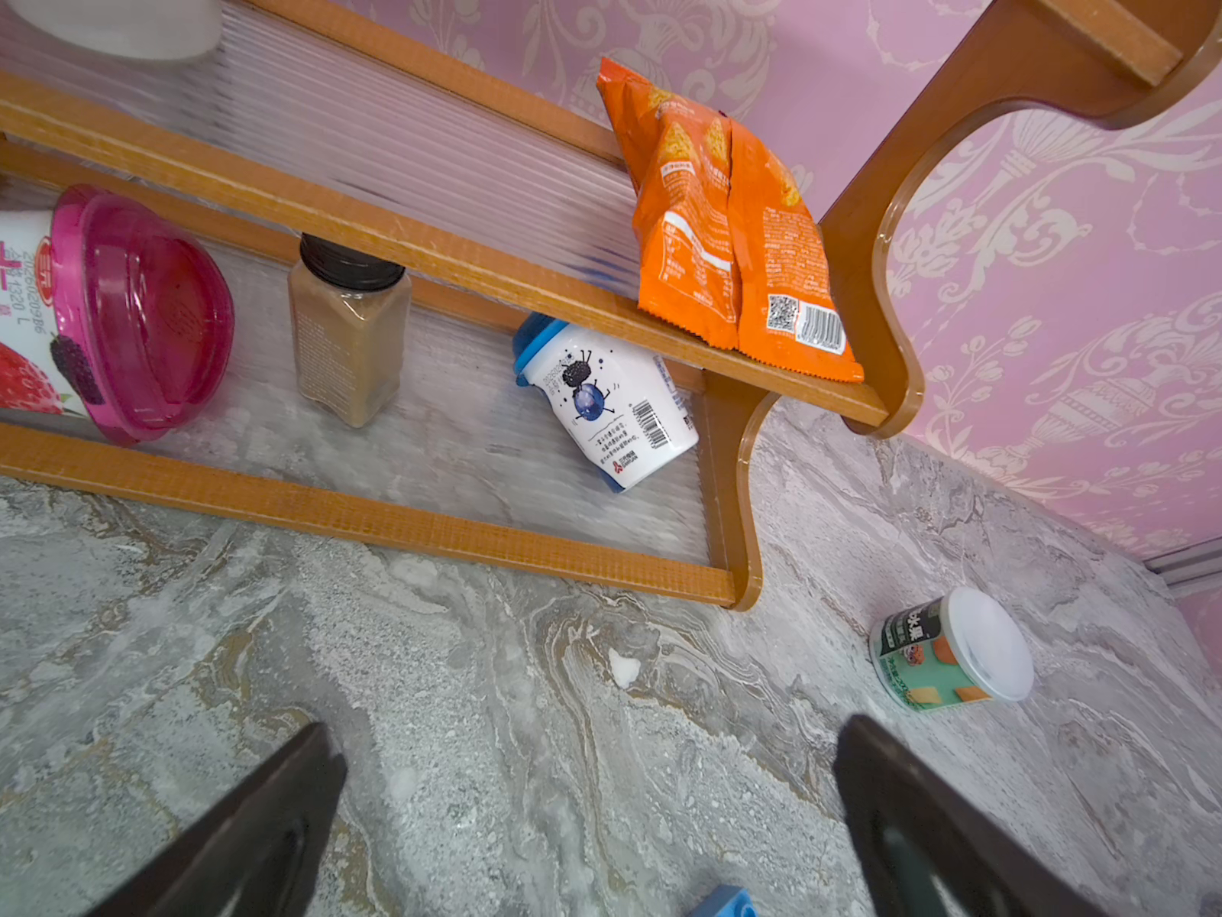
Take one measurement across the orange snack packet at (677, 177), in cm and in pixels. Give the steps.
Physical span ≈ 11.2 cm
Endpoints: (661, 89), (708, 342)
Span in pixels = √((708 − 661)² + (342 − 89)²) = 257 px
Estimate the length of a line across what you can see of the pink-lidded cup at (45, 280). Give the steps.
Physical span ≈ 8.5 cm
Endpoints: (17, 408), (66, 190)
Span in pixels = √((66 − 17)² + (408 − 190)²) = 223 px
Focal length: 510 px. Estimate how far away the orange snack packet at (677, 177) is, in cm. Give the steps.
Depth = focal length × physical span / span in pixels = 510 × 11.2 / 257 = 22.2 cm
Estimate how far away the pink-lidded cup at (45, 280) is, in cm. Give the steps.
Depth = focal length × physical span / span in pixels = 510 × 8.5 / 223 = 19.4 cm
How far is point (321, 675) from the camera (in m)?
0.24
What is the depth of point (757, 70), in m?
0.38
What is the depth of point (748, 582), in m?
0.32
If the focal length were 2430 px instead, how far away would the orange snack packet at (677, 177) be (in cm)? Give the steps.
Depth = focal length × physical span / span in pixels = 2430 × 11.2 / 257 = 105.9 cm
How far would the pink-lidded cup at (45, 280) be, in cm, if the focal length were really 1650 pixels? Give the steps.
Depth = focal length × physical span / span in pixels = 1650 × 8.5 / 223 = 62.9 cm
